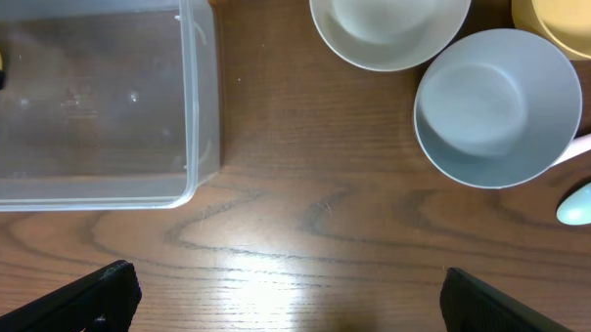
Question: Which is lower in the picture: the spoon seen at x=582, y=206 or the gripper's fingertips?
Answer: the gripper's fingertips

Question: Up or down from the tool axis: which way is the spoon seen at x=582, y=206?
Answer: down

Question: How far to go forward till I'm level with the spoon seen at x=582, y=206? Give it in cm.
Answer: 16.8

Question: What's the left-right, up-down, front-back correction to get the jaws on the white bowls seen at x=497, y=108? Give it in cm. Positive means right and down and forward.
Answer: 18.7, -0.8, 20.8

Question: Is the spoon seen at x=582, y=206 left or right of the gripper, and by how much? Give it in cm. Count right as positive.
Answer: 25.9

